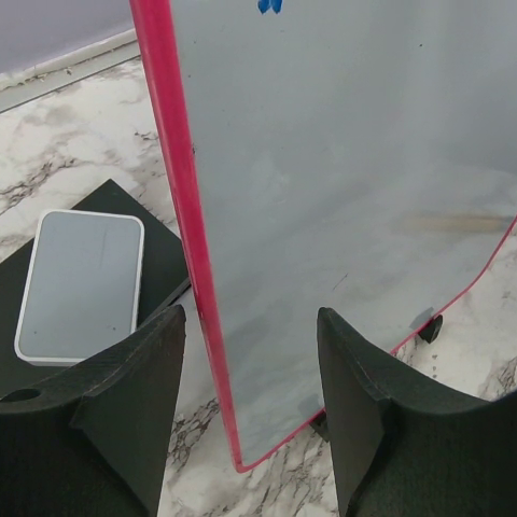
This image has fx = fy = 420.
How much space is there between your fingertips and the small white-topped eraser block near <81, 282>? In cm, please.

16.8

